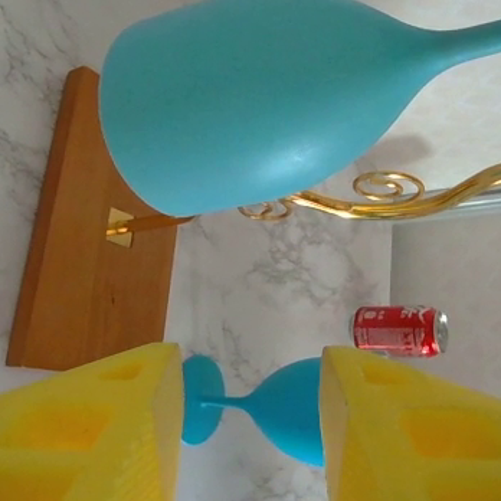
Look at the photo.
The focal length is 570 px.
Operator: Please estimate the fingertips' distance from the bowl @ (251, 94). [inches]
Robot: 4.1 inches
